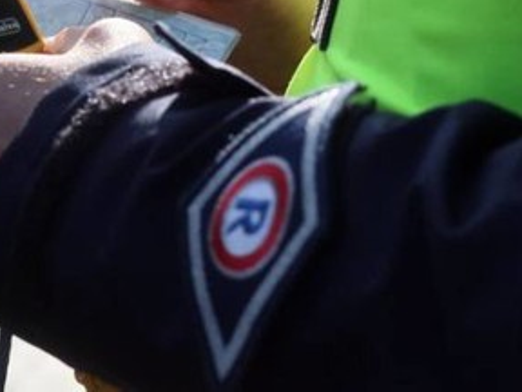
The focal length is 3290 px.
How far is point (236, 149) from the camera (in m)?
1.129
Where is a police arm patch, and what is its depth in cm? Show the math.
Pixel: (260, 220)
Edge pixels: (212, 369), (314, 93)
Size in the image = sqrt((314 - 212)^2 + (369 - 93)^2) = 294 px
Real size: about 9.9 cm
Distance = focal length * real size / size in the image = 3290 * 9.9 / 294 = 110.8 cm
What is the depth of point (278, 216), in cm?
110.6
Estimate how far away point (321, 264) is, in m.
1.093
